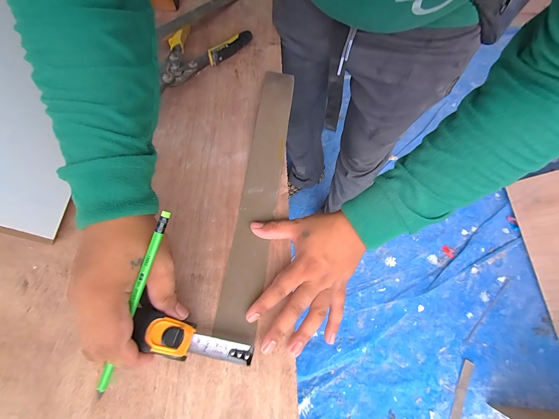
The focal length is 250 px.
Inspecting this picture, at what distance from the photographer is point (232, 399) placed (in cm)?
25.6

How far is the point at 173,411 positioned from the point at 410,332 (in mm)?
866

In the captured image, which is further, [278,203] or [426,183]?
[278,203]

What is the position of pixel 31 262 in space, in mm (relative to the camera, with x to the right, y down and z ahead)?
(-301, 64, 306)

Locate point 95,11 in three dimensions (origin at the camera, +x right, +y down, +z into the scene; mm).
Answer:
(-152, -164, 208)

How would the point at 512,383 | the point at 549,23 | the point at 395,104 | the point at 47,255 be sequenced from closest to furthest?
the point at 549,23
the point at 47,255
the point at 395,104
the point at 512,383

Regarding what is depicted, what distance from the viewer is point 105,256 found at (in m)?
0.20

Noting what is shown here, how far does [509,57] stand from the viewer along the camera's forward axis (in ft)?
0.82

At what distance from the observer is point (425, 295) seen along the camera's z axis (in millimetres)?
922

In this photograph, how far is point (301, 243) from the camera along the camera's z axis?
298mm

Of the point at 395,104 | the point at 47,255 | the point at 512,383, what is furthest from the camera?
the point at 512,383

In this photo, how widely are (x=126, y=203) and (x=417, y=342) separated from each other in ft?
3.26

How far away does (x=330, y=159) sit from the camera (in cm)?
118.4

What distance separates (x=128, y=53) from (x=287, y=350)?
33.3cm

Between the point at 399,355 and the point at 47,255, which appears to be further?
the point at 399,355

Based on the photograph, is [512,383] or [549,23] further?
[512,383]

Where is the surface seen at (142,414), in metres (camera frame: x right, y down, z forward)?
(-0.134, 0.200, 0.246)

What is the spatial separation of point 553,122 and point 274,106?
0.32 m

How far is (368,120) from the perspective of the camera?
0.54 meters

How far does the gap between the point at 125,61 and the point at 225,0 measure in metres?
0.45

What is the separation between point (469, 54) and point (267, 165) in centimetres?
38.2

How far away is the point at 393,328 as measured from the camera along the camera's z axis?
878 mm

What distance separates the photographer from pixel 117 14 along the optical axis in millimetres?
224
